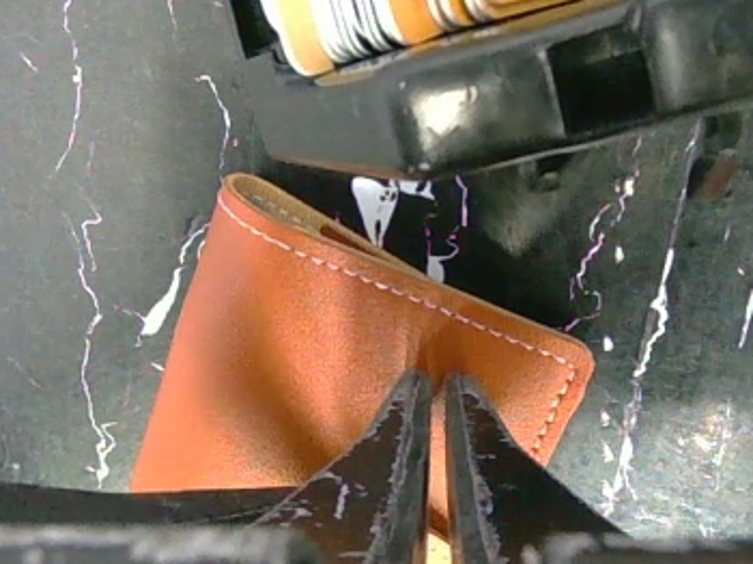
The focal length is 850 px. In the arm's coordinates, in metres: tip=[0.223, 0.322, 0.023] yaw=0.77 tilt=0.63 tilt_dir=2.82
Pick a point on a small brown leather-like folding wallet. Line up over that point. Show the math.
Small brown leather-like folding wallet: at (300, 326)
Where the gripper would land: (440, 400)
Error right in the picture ≈ -0.026 m
Error up in the picture ≈ 0.012 m
Picture right, in the arm's axes = (cos(yaw), sin(yaw)) = (cos(0.77), sin(0.77)) = (0.718, 0.696)
Picture up, in the arm's axes = (-sin(yaw), cos(yaw)) = (-0.696, 0.718)
Move = error right × picture right + error up × picture up = -0.026 × (0.718, 0.696) + 0.012 × (-0.696, 0.718) = (-0.027, -0.009) m
New position = tip + move = (0.223, 0.322) + (-0.027, -0.009) = (0.196, 0.313) m
Length of the move = √((-0.027)² + (-0.009)²) = 0.028 m
Lined up before moving (within 0.02 m)? 0.028 ≥ 0.02, so no
